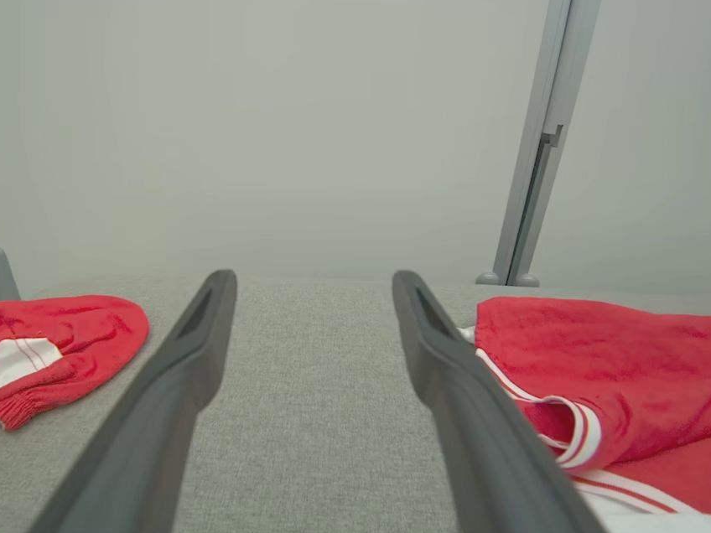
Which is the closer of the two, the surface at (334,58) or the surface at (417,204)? Comparing the surface at (334,58) and the surface at (417,204), the smaller distance from the camera belongs to the surface at (334,58).
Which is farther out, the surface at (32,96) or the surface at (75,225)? In terms of distance to the camera, between the surface at (32,96) and the surface at (75,225) the larger belongs to the surface at (75,225).
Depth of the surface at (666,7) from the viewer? From the viewpoint of this photo, the surface at (666,7) is 56.7 centimeters away.
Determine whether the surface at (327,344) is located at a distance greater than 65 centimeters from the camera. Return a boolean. false
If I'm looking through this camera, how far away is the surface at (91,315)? From the lens, the surface at (91,315) is about 33.0 centimeters away.
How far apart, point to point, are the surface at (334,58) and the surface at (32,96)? As the crow flies, the surface at (334,58) to the surface at (32,96) is 50.4 centimeters.
